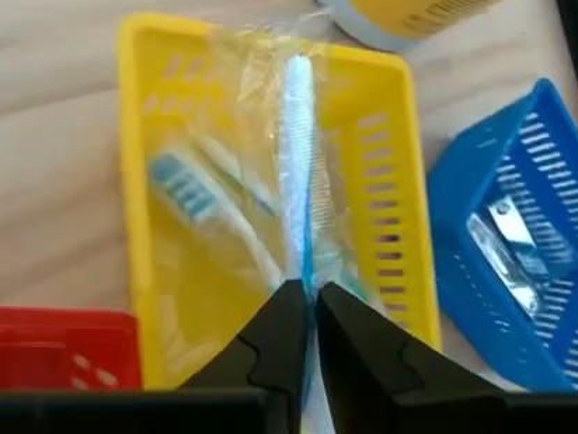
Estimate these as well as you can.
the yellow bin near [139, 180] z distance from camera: 11.3 centimeters.
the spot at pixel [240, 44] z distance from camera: 13.8 centimeters.
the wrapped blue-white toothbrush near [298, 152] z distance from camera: 11.4 centimeters.
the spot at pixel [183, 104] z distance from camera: 15.8 centimeters.
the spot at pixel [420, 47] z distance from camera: 26.2 centimeters.
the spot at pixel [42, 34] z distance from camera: 15.6 centimeters.
